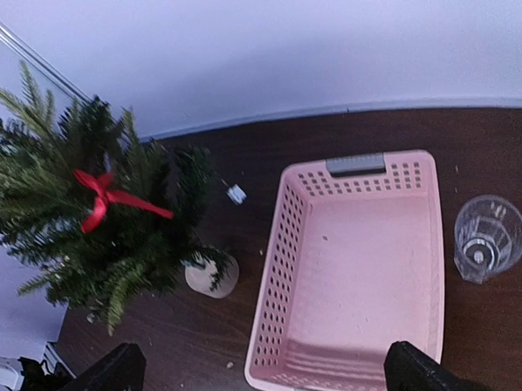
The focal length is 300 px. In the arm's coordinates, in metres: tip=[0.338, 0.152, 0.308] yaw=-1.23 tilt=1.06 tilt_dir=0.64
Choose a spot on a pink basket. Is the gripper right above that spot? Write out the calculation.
Pink basket: at (353, 279)
Where the gripper would land: (378, 365)
Offset right in the image ≈ -0.018 m
Offset up in the image ≈ 0.120 m
Image right, in the arm's axes = (cos(yaw), sin(yaw)) = (cos(-1.23), sin(-1.23)) = (0.334, -0.942)
Image up, in the arm's axes = (-sin(yaw), cos(yaw)) = (0.942, 0.334)
Move = offset right * image right + offset up * image up = -0.018 * (0.334, -0.942) + 0.120 * (0.942, 0.334) = (0.107, 0.057) m
Target = tip + move = (0.338, 0.152) + (0.107, 0.057) = (0.445, 0.209) m
Distance to move = sqrt(0.107^2 + 0.057^2) = 0.121 m
Lined up (within 0.02 m)? 0.121 >= 0.02, so no
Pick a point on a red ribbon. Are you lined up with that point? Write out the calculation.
Red ribbon: at (107, 196)
Where the gripper would land: (378, 365)
Offset right in the image ≈ -0.149 m
Offset up in the image ≈ 0.126 m
Image right, in the arm's axes = (cos(yaw), sin(yaw)) = (cos(-1.23), sin(-1.23)) = (0.334, -0.942)
Image up, in the arm's axes = (-sin(yaw), cos(yaw)) = (0.942, 0.334)
Move = offset right * image right + offset up * image up = -0.149 * (0.334, -0.942) + 0.126 * (0.942, 0.334) = (0.069, 0.182) m
Target = tip + move = (0.338, 0.152) + (0.069, 0.182) = (0.407, 0.334) m
Distance to move = sqrt(0.069^2 + 0.182^2) = 0.195 m
Lined up (within 0.02 m)? 0.195 >= 0.02, so no
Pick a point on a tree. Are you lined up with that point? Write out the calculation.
Tree: at (136, 252)
Where the gripper would land: (378, 365)
Offset right in the image ≈ -0.175 m
Offset up in the image ≈ 0.105 m
Image right, in the arm's axes = (cos(yaw), sin(yaw)) = (cos(-1.23), sin(-1.23)) = (0.334, -0.942)
Image up, in the arm's axes = (-sin(yaw), cos(yaw)) = (0.942, 0.334)
Move = offset right * image right + offset up * image up = -0.175 * (0.334, -0.942) + 0.105 * (0.942, 0.334) = (0.040, 0.200) m
Target = tip + move = (0.338, 0.152) + (0.040, 0.200) = (0.378, 0.352) m
Distance to move = sqrt(0.040^2 + 0.200^2) = 0.204 m
Lined up (within 0.02 m)? 0.204 >= 0.02, so no
